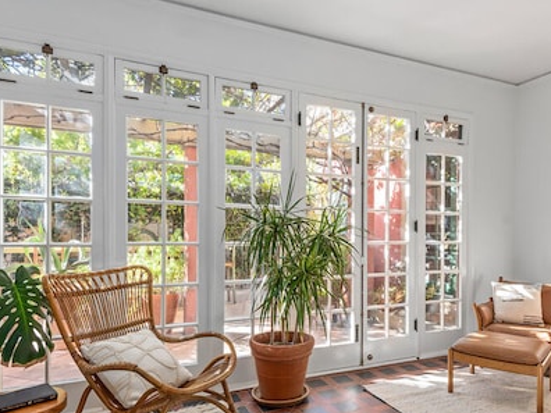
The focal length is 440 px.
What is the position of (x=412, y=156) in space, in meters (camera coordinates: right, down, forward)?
(1.36, -0.49, 4.25)

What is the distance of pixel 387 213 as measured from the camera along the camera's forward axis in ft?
13.5

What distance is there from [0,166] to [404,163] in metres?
3.26

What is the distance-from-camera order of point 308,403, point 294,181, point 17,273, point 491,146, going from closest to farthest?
point 17,273
point 308,403
point 294,181
point 491,146

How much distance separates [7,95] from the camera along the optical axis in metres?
3.03

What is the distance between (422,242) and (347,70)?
178cm

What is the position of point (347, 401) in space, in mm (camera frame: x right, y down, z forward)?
(534, 1448, 3109)

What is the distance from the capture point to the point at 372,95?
4.10 m

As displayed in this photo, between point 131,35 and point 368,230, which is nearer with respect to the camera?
point 131,35

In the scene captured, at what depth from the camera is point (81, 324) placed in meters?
2.62

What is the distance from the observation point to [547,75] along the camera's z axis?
450cm

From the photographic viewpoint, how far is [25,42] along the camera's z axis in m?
3.08

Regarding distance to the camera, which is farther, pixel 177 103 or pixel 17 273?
pixel 177 103

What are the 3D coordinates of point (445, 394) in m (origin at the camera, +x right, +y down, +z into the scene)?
(1.32, 1.45, 3.17)

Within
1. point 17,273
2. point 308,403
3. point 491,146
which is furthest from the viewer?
point 491,146

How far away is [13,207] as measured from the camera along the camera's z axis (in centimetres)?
301

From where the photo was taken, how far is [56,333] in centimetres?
317

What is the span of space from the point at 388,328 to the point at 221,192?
6.73 feet

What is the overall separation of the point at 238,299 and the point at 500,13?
3.03m

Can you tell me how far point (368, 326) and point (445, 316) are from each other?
983 millimetres

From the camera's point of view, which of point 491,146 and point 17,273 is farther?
point 491,146

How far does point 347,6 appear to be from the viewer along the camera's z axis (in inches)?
132

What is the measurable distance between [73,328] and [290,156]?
6.85 feet
